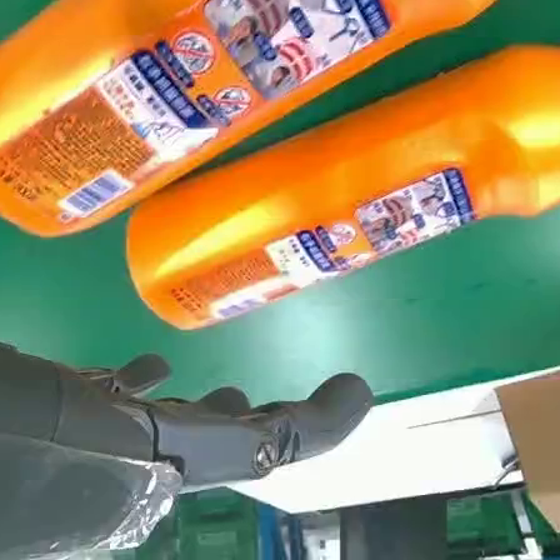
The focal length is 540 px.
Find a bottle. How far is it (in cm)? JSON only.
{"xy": [474, 148], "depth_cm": 23.6}
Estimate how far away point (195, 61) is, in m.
0.191
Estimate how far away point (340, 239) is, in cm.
27.4
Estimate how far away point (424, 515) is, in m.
1.554
